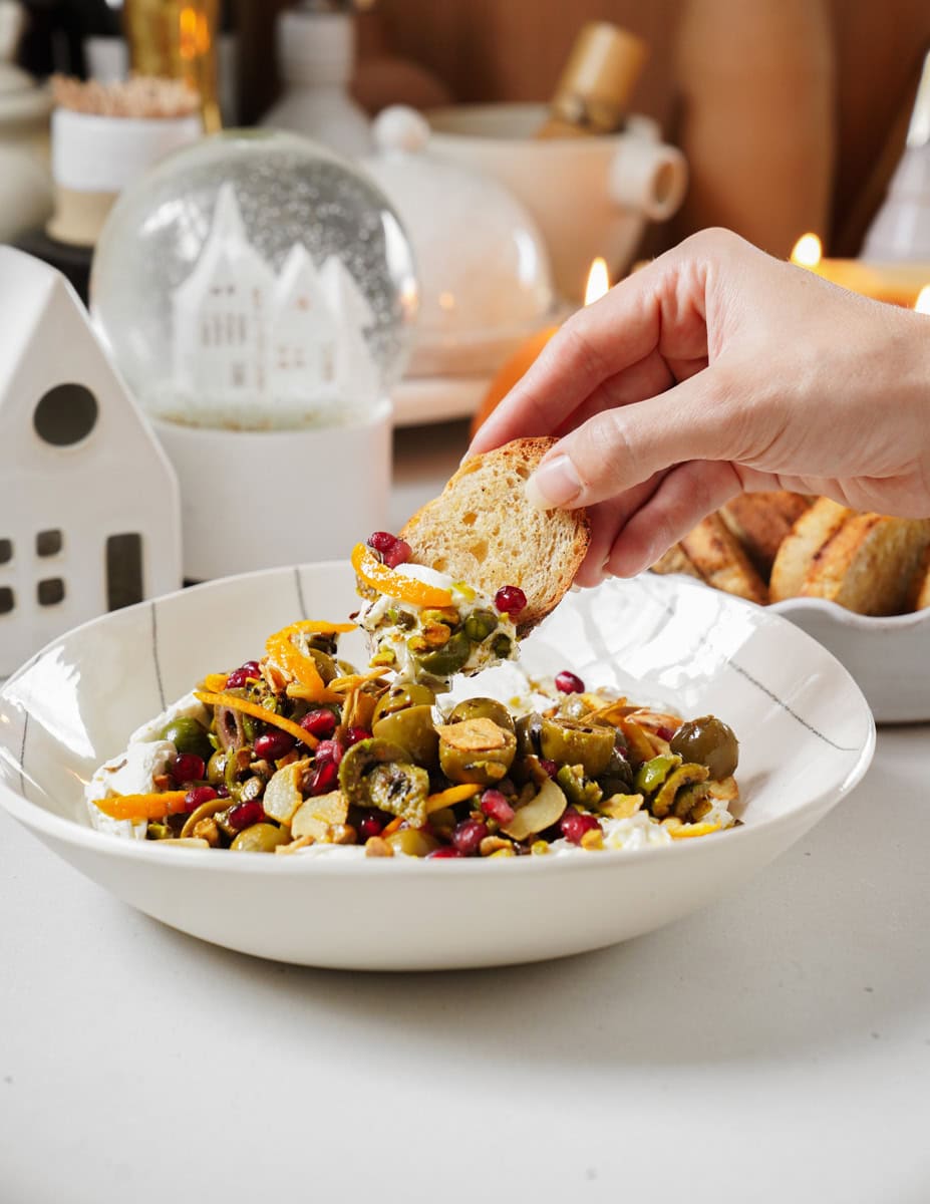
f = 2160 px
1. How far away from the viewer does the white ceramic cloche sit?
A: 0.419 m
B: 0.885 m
B: 0.885 m
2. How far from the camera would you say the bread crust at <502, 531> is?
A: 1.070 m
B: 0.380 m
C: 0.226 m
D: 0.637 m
D: 0.637 m
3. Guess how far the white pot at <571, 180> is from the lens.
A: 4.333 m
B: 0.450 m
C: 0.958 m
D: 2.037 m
C: 0.958 m
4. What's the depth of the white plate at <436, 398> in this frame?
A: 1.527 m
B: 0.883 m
B: 0.883 m
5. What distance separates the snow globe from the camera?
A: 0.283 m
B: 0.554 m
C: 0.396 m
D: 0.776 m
D: 0.776 m
